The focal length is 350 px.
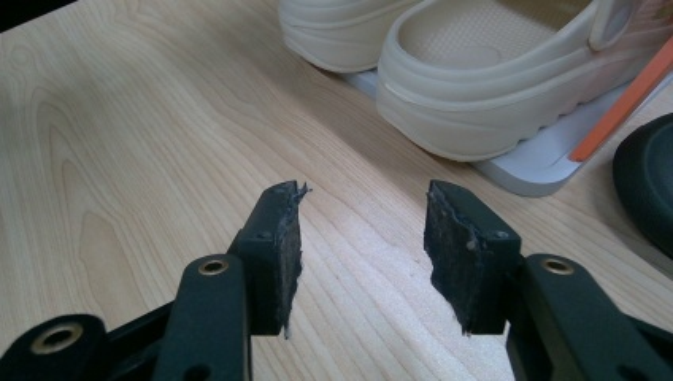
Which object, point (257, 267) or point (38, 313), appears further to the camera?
point (38, 313)

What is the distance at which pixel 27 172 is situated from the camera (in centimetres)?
24.6

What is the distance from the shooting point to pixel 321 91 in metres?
0.256

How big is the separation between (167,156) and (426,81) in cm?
17.9

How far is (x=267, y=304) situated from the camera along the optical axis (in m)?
0.076

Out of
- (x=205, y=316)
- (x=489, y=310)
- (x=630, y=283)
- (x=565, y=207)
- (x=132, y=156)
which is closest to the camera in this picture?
(x=205, y=316)

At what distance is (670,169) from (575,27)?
0.264 feet

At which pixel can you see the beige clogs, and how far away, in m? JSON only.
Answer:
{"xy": [508, 72], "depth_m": 0.149}

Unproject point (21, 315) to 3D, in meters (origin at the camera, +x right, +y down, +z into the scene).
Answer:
(-0.169, 0.067, 0.184)

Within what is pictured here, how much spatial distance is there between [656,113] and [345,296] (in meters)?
0.215

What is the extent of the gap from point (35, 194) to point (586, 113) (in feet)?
1.161

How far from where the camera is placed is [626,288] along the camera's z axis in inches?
6.09

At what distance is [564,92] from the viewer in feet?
0.554

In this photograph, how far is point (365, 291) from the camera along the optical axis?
0.553 ft

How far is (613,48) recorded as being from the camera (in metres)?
0.169

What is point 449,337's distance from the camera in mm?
152

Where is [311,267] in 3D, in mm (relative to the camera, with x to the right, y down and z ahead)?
(-12, 40, 179)

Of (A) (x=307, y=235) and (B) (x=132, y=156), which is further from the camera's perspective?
(B) (x=132, y=156)
